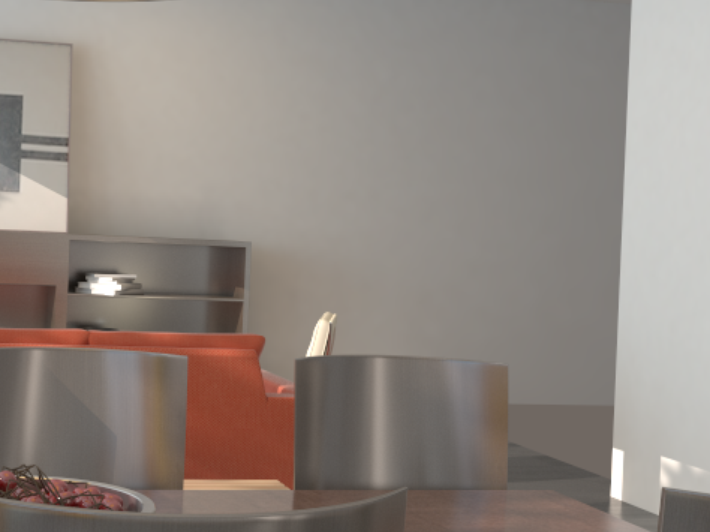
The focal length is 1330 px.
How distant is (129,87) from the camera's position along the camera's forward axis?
30.9 ft

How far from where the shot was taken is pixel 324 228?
9.92 metres

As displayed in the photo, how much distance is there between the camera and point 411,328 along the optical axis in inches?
400

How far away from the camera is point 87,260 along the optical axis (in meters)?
9.20

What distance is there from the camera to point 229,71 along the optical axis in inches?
380

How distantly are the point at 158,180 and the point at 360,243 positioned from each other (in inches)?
63.2

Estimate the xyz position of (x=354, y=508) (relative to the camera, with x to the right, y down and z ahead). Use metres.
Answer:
(0.00, 0.23, 1.27)

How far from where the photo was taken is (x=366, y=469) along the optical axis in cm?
288

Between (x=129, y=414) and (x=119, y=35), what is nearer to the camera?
(x=129, y=414)

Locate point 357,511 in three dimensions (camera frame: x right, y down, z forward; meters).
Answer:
(0.00, 0.23, 1.28)

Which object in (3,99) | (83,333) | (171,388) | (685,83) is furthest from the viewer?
(3,99)

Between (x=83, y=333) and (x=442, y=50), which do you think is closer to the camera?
(x=83, y=333)

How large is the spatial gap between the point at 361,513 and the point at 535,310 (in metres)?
9.30

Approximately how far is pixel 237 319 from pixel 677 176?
3761 mm

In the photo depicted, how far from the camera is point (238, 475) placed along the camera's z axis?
4.84 meters

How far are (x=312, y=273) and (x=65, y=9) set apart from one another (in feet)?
8.65

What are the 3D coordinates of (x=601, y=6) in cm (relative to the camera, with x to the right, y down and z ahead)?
(191, -203, 1058)

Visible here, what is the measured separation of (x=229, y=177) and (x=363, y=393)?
6894 millimetres

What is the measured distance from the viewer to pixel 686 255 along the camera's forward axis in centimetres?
622

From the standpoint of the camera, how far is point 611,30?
10619mm

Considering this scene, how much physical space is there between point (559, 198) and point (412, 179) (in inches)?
47.9

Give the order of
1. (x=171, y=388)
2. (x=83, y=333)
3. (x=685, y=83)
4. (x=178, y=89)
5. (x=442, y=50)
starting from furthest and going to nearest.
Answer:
(x=442, y=50) > (x=178, y=89) > (x=685, y=83) > (x=83, y=333) > (x=171, y=388)
